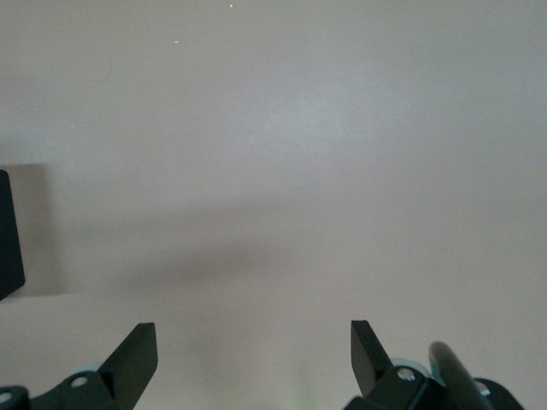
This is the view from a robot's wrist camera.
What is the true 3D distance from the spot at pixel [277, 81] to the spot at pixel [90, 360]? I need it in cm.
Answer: 65.0 centimeters
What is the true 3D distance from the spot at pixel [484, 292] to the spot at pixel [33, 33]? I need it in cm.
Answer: 96.0 centimeters
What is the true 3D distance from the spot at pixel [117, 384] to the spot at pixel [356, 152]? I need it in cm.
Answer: 55.8 centimeters
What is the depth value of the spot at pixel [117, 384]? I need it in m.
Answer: 0.115 meters
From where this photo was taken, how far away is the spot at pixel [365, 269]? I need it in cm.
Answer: 64.1 centimeters
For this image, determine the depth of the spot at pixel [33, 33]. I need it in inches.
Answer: 22.3 inches
